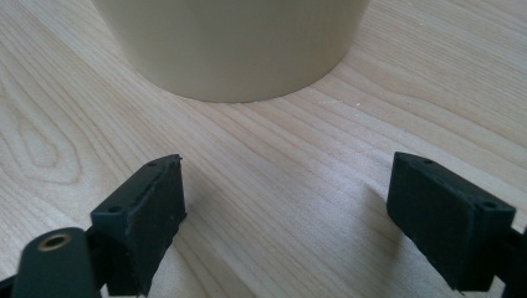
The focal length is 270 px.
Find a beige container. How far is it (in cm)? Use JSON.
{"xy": [224, 51], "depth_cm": 9.9}
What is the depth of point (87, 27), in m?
0.153
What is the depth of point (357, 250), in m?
0.094
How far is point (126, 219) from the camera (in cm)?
5.5
